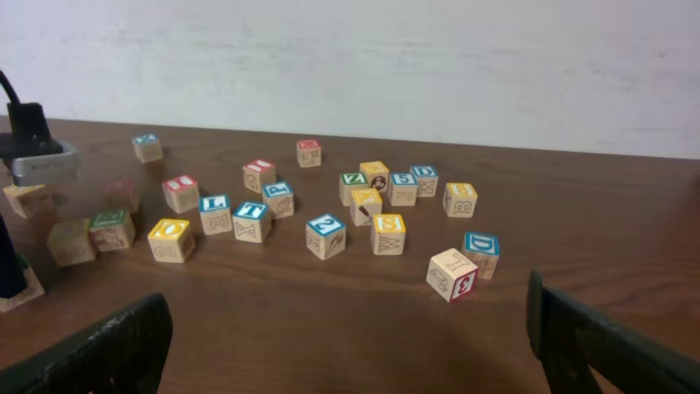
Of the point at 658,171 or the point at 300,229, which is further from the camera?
the point at 658,171

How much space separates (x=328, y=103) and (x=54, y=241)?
40.5 cm

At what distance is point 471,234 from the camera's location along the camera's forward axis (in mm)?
337

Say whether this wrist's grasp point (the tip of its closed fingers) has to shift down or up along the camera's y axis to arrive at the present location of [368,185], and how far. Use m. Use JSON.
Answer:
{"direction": "up", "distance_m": 0.047}

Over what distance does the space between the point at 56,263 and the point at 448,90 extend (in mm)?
546

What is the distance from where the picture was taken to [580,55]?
1.712ft

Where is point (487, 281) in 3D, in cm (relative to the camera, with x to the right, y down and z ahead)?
(13.0, 8.0, 32.8)

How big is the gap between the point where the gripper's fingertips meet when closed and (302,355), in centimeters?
19.0

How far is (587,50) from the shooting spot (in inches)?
20.38

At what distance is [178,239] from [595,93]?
0.619 metres

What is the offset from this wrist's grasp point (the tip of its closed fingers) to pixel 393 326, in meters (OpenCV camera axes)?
(0.038, 0.071, 0.190)

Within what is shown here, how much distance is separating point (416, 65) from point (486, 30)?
10.9cm

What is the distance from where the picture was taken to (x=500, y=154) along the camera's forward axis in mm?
566

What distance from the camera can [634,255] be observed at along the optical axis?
1.194 feet

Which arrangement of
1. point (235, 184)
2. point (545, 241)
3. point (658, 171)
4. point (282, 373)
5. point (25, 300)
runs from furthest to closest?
point (658, 171) > point (235, 184) > point (545, 241) > point (25, 300) > point (282, 373)

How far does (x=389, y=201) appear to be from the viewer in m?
0.438

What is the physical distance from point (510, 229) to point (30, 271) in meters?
0.463

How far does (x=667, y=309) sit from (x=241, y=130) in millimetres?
600

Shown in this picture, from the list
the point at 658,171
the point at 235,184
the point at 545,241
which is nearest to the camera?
the point at 545,241

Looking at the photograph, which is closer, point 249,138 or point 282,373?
point 282,373

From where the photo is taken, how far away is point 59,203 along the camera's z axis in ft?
1.392

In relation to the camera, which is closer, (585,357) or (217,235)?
(585,357)

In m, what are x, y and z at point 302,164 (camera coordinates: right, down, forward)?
(-0.063, -0.044, 0.510)

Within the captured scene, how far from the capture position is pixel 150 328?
83mm

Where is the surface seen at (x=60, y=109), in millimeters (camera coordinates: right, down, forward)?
(-511, -153, 627)

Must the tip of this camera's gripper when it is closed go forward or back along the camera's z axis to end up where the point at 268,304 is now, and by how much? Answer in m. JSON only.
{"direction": "forward", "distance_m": 0.206}

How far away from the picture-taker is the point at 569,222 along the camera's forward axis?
0.411m
